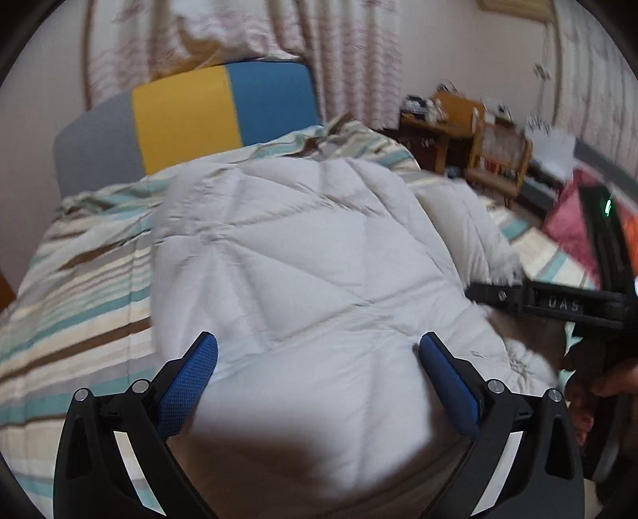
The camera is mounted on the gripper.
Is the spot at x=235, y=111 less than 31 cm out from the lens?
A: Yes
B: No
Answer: B
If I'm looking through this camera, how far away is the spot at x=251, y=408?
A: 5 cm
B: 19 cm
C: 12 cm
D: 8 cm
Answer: D
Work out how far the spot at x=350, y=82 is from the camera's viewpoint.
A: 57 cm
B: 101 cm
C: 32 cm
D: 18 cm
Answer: B
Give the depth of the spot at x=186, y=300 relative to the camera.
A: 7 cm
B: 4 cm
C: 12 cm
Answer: C
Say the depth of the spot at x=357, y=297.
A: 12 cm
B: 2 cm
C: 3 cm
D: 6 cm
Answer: A
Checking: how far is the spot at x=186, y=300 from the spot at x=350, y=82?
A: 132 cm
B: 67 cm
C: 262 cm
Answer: A
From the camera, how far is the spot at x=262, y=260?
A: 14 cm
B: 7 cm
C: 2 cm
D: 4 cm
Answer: A
